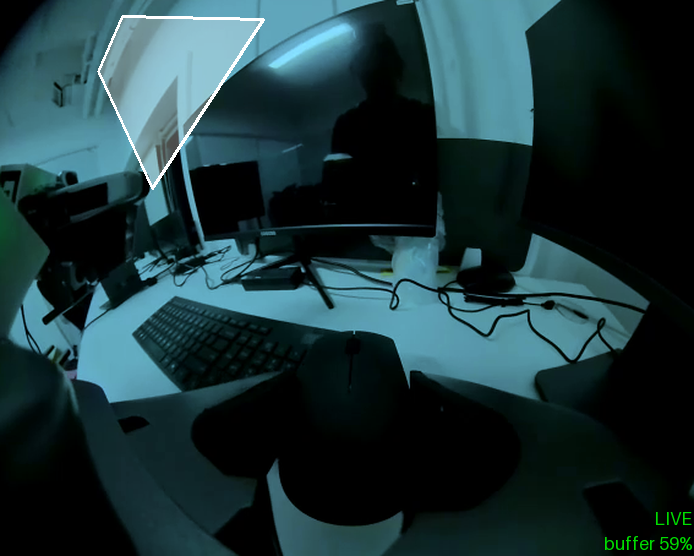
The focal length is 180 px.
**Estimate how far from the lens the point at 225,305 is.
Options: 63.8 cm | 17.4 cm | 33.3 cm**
33.3 cm

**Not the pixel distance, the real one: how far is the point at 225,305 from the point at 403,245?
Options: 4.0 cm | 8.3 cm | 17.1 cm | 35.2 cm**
35.2 cm

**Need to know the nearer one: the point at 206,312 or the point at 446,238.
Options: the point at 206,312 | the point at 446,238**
the point at 206,312

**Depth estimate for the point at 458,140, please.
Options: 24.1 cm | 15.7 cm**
24.1 cm

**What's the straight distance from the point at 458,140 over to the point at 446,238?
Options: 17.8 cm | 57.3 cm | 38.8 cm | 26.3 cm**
17.8 cm

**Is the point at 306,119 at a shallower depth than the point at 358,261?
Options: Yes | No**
Yes

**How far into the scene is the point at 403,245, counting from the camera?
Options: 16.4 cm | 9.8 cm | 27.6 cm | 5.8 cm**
27.6 cm

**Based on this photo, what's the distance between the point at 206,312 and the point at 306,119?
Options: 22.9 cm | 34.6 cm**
34.6 cm

